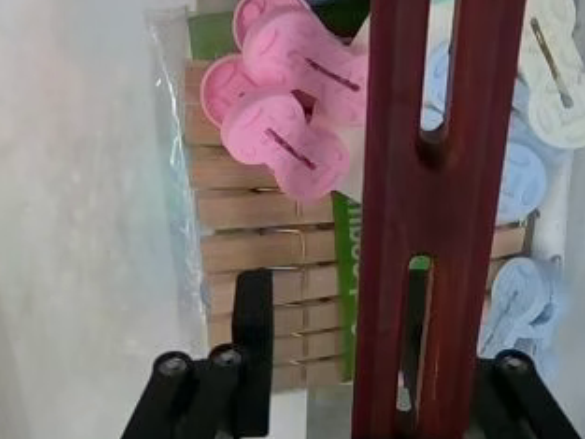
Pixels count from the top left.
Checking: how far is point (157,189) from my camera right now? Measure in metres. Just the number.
0.275
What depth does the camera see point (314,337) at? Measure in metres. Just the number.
0.271
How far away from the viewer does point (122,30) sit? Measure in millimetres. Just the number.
240
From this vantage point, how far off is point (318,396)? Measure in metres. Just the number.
0.283
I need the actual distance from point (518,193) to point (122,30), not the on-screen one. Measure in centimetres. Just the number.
13.8
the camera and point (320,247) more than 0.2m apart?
Yes.
